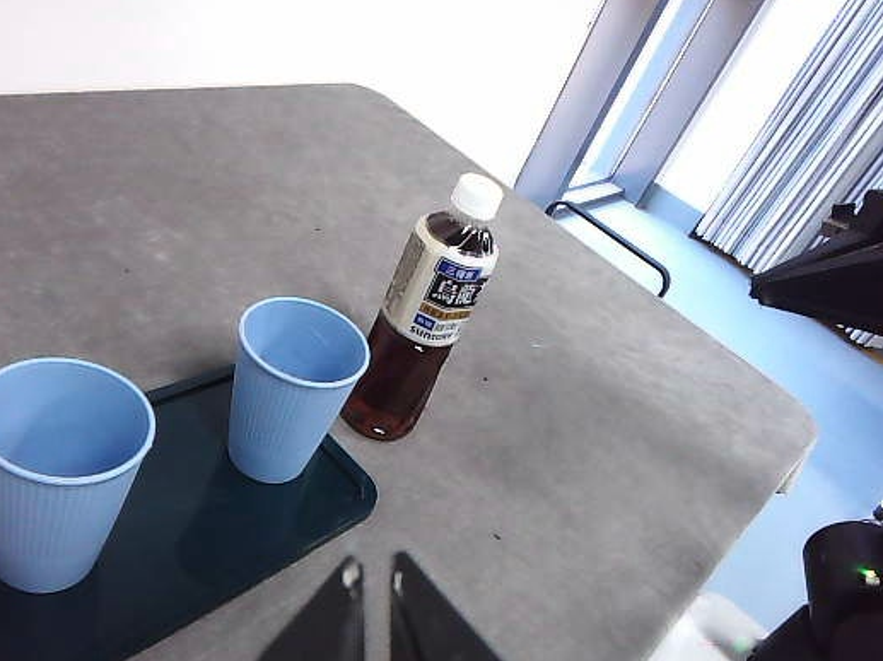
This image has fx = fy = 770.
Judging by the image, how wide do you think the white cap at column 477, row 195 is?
3.0 cm
